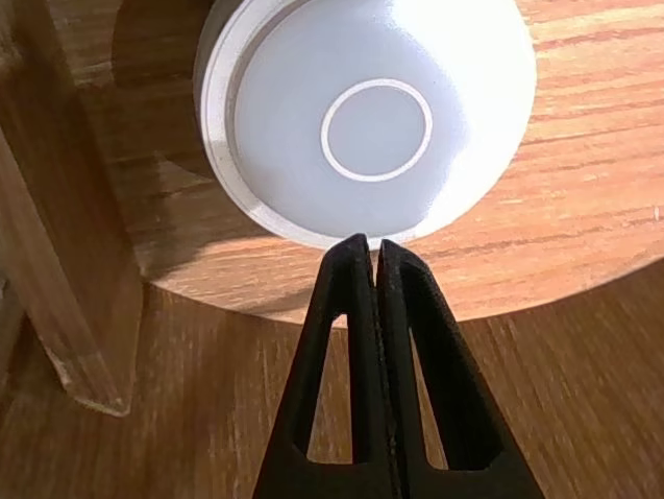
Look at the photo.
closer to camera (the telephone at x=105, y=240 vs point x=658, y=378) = Not in view
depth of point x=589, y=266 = 27 centimeters
